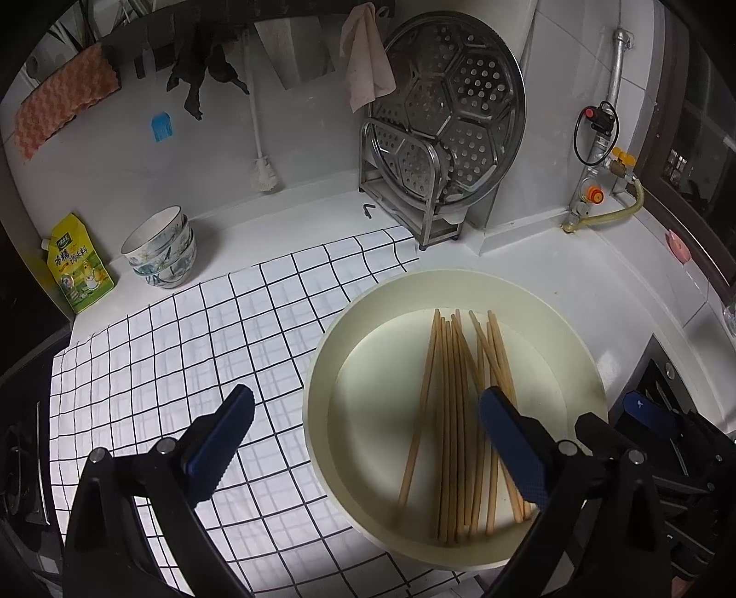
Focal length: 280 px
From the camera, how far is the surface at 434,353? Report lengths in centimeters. Estimated at 29.1 centimeters.
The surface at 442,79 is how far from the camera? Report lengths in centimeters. Estimated at 26.5 centimeters.
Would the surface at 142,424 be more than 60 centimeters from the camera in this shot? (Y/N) N
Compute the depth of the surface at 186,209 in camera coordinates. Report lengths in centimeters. Depth: 40.5 centimeters.
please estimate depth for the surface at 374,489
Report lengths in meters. Approximately 0.207 meters.
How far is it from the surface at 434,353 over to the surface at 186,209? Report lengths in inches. Around 18.4 inches, point to point.
